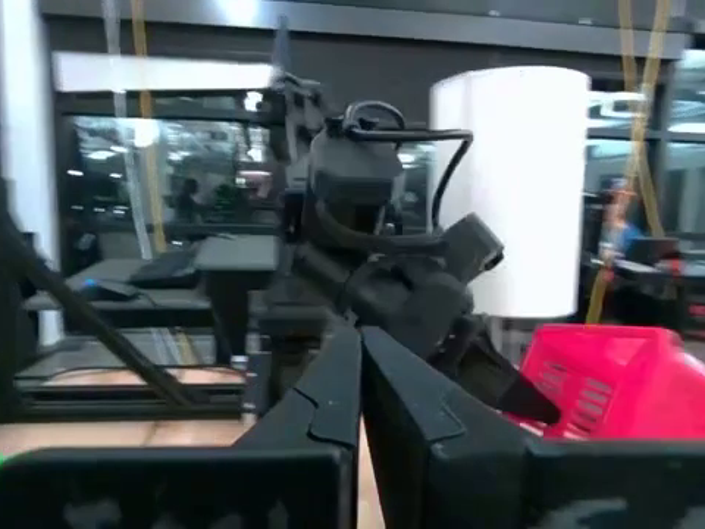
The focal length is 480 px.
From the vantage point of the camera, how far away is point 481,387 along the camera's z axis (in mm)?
328

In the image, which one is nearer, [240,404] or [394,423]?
[394,423]

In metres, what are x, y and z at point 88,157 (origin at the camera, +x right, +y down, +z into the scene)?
(-1.724, -0.695, 2.955)

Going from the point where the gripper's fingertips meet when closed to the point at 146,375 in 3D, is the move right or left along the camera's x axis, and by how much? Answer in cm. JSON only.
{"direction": "left", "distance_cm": 26.3}

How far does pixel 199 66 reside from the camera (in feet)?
9.007

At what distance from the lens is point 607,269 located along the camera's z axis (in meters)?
2.432

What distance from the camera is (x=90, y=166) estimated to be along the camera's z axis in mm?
2964

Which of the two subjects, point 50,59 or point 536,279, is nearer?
point 536,279

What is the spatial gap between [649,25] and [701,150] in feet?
3.639

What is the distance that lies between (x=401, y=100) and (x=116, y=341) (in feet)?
8.227

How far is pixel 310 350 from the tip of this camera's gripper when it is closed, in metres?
0.506

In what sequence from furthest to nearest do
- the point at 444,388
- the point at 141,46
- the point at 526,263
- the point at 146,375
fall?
the point at 141,46, the point at 146,375, the point at 526,263, the point at 444,388

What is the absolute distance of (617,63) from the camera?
303.8cm

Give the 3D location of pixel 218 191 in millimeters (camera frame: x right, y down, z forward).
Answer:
(-888, -478, 3060)

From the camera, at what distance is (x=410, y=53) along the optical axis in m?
2.737

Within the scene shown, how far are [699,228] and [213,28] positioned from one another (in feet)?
12.203

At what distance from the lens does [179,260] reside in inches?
47.69

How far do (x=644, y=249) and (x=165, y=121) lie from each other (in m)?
2.990

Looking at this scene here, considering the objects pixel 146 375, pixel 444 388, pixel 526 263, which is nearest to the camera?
pixel 444 388

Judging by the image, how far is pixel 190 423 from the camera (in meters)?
0.569

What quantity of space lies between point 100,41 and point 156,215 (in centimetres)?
106.7

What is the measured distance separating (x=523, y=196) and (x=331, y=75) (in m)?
2.432

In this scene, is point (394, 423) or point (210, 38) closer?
point (394, 423)

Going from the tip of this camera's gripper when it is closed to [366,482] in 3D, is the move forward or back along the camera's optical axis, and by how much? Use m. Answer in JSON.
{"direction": "forward", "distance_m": 0.370}

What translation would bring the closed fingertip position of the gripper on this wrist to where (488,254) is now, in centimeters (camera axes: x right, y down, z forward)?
(9.4, -2.5, 23.8)

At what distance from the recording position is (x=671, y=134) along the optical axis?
3.574 meters

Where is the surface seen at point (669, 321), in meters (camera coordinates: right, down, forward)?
(1.946, 0.351, 3.074)
